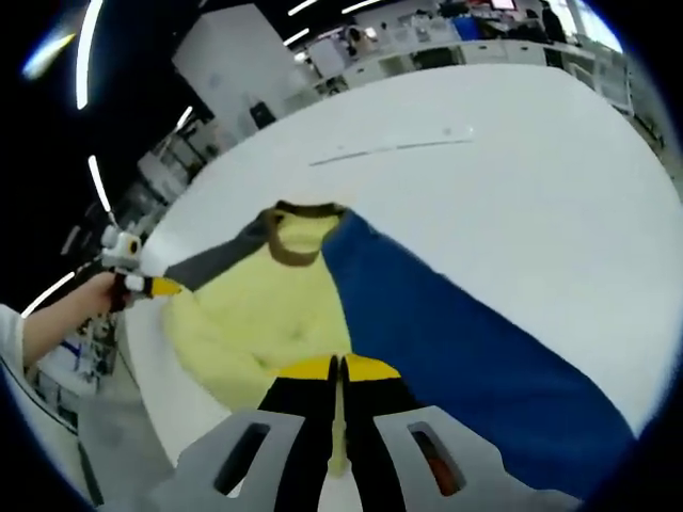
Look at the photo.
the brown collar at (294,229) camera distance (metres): 0.286
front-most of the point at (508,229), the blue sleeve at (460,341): blue sleeve at (460,341)
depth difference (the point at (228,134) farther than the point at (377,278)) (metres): 2.496
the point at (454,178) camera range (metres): 0.218
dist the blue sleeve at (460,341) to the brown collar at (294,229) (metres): 0.229
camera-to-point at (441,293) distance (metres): 0.150
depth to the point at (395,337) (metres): 0.150
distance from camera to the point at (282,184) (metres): 0.421
